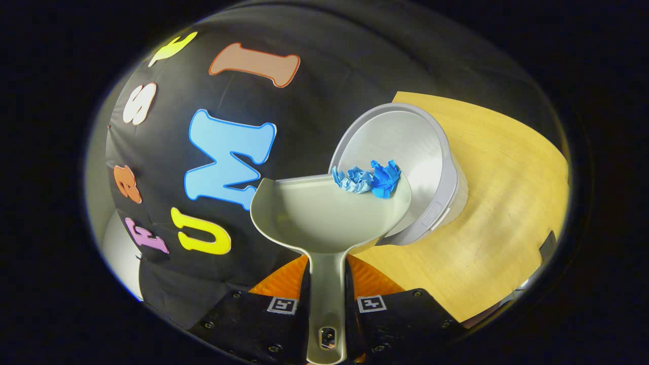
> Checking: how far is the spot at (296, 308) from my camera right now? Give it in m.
0.064 m
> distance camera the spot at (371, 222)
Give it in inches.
6.9 in
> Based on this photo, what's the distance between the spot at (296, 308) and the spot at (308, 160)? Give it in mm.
467 mm
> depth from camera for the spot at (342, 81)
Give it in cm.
37.4 cm
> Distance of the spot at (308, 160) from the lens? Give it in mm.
489 mm
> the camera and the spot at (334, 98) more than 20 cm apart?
yes
